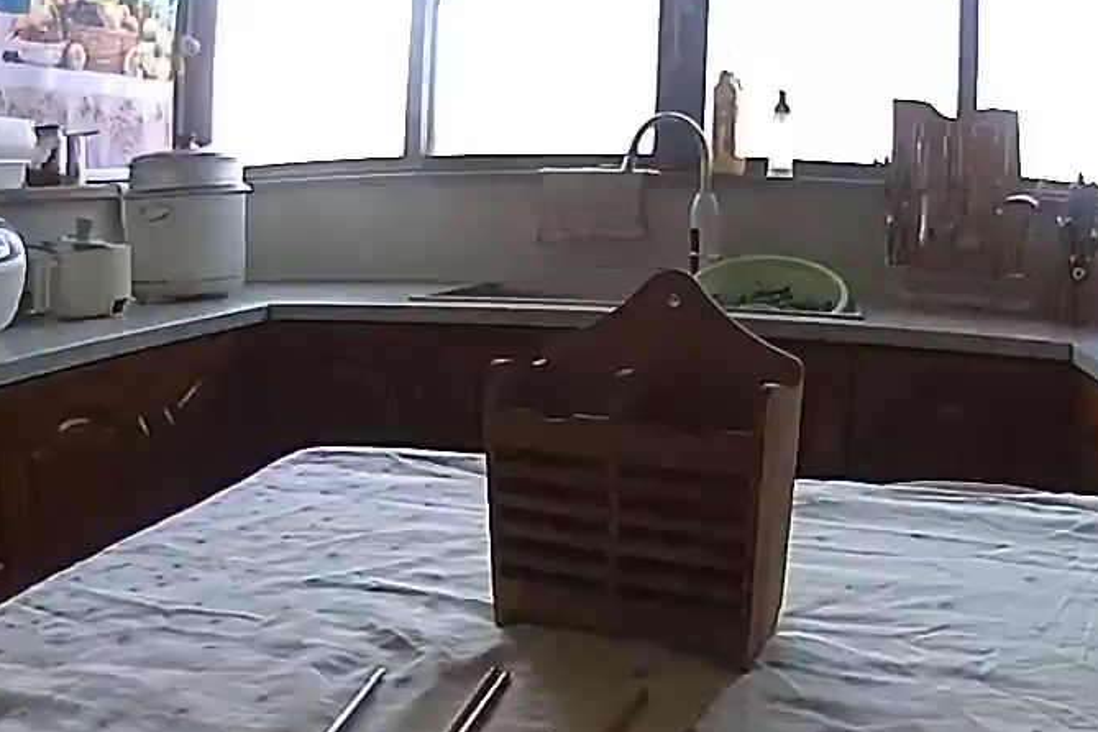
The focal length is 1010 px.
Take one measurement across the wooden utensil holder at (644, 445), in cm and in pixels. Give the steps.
True size ≈ 19.0 cm
Opposite edges: (619, 635), (656, 276)
Apparent size = √((656 − 619)² + (635 − 276)²) = 361 px
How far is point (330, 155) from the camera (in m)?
2.437
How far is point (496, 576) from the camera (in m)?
0.529
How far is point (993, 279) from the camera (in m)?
1.901
